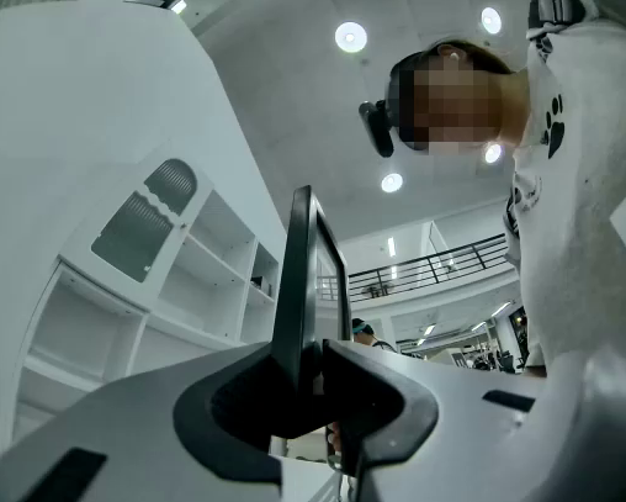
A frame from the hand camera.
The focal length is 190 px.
the point at (189, 313) observed depth: 0.78 m
the point at (337, 123) observed depth: 2.21 m
the point at (244, 318) observed depth: 1.09 m
the point at (163, 151) observed depth: 0.57 m
the point at (353, 131) observed depth: 2.30 m
